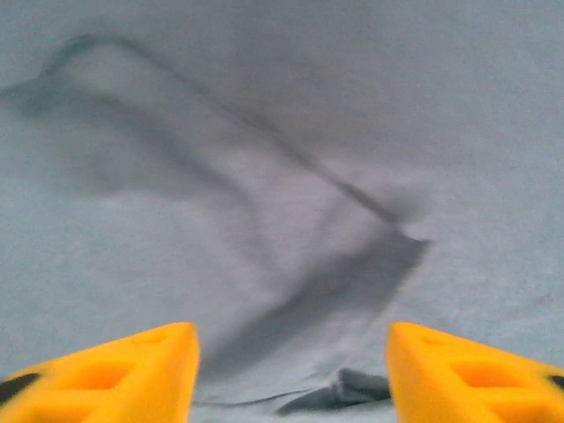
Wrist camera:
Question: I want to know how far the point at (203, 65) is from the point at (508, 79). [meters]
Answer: 0.12 m

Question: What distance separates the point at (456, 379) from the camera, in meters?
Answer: 0.06 m

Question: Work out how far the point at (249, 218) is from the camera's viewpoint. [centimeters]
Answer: 15 cm

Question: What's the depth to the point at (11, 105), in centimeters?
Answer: 14 cm

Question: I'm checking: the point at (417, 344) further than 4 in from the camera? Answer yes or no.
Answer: No

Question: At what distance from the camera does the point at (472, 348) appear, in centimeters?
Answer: 7 cm

